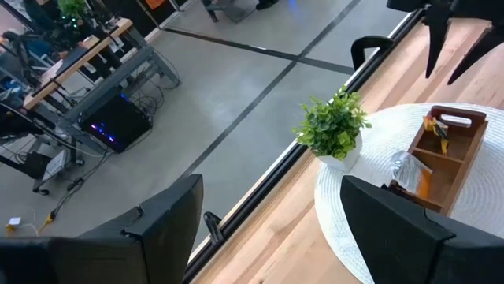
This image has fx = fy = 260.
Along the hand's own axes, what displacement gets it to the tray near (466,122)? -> right 33.0 cm / down 5.0 cm / forward 29.7 cm
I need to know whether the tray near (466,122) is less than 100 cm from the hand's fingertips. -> yes
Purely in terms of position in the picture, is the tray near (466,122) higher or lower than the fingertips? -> higher
